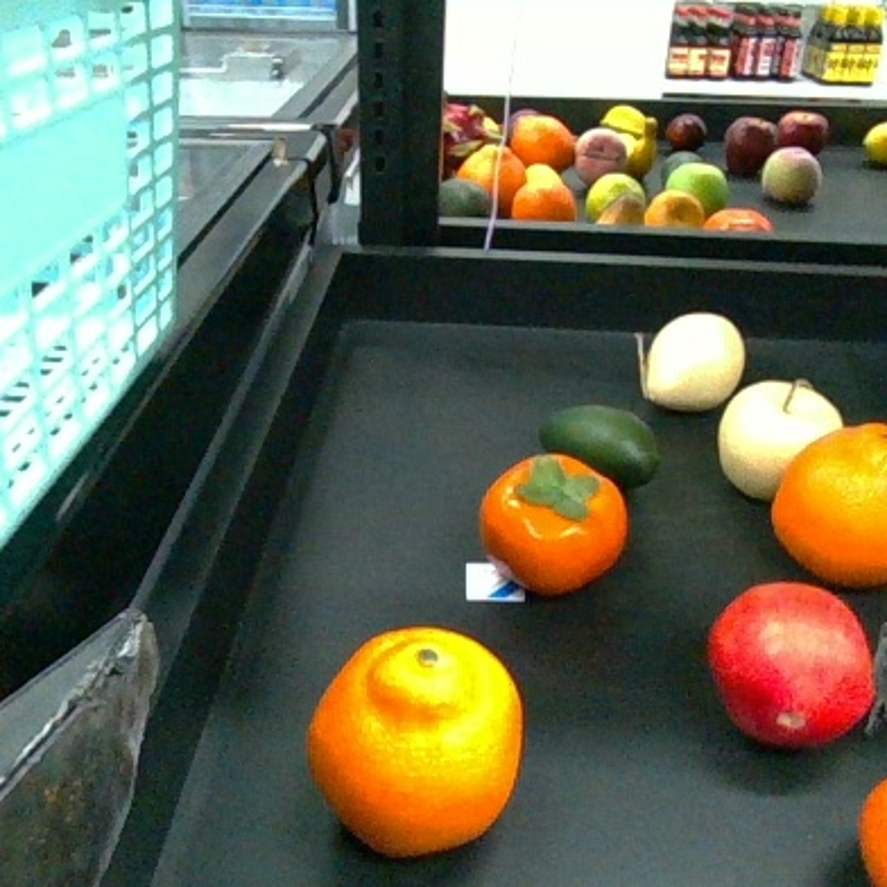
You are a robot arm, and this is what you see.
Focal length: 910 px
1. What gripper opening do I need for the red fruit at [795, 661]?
0.081 m
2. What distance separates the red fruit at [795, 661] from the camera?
0.454 m
